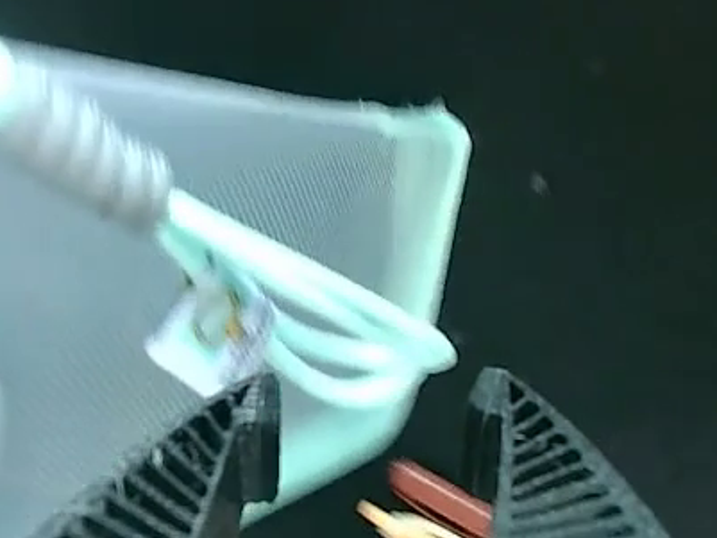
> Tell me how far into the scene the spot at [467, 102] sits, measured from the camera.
36.4 cm
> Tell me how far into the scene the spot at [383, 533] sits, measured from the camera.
31.9 cm
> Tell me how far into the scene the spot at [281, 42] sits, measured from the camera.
39.8 cm
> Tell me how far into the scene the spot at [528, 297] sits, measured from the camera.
33.2 cm
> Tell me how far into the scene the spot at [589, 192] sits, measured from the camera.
33.8 cm
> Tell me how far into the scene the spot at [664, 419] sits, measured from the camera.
30.7 cm
